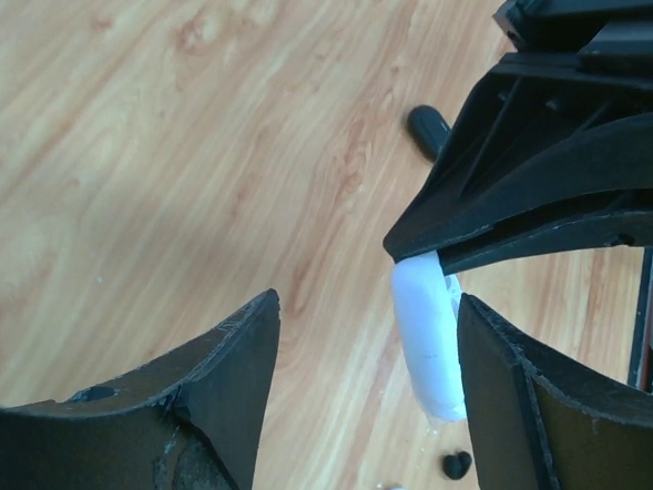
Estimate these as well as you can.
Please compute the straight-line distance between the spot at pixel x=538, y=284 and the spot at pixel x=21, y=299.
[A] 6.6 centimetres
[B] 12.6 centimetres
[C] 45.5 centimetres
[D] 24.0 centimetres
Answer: C
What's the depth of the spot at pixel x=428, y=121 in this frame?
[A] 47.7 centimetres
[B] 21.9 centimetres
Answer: A
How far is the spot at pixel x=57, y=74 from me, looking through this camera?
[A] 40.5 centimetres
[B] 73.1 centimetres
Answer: A
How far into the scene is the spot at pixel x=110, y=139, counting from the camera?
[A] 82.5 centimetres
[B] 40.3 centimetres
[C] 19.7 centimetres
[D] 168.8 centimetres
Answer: B
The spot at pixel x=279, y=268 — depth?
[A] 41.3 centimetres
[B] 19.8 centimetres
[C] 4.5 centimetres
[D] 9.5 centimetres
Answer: A
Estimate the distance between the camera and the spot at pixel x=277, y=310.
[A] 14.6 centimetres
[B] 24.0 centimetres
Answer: A
